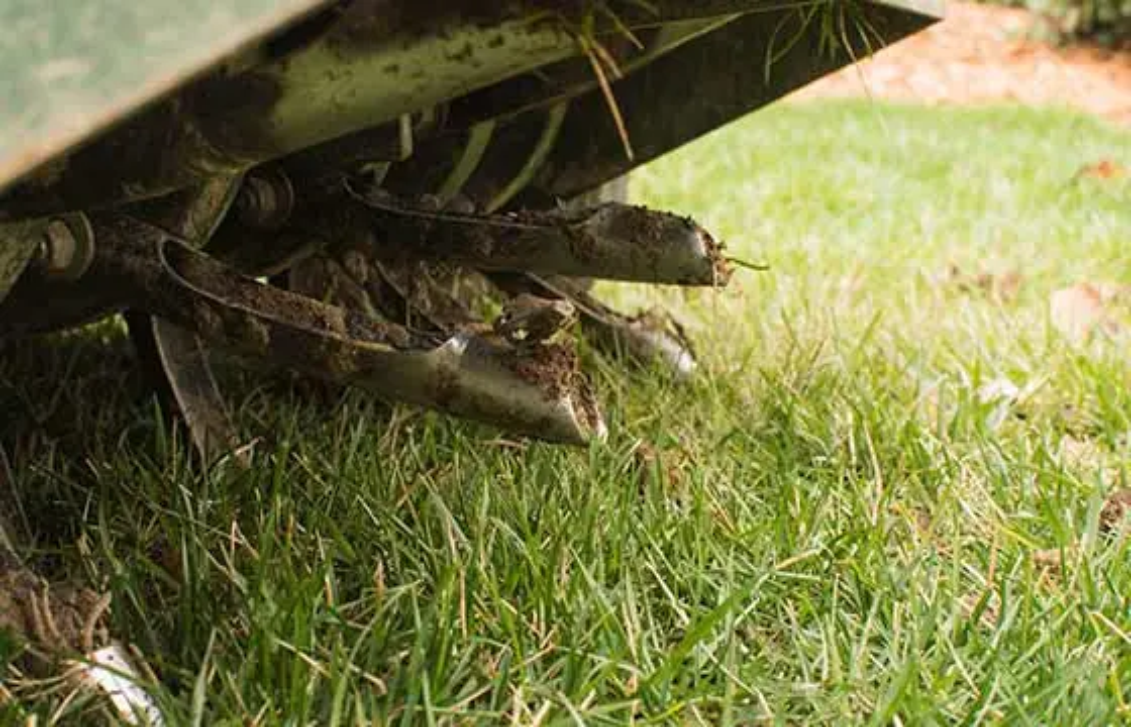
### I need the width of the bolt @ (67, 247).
2.2cm.

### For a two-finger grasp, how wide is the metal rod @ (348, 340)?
2.2cm.

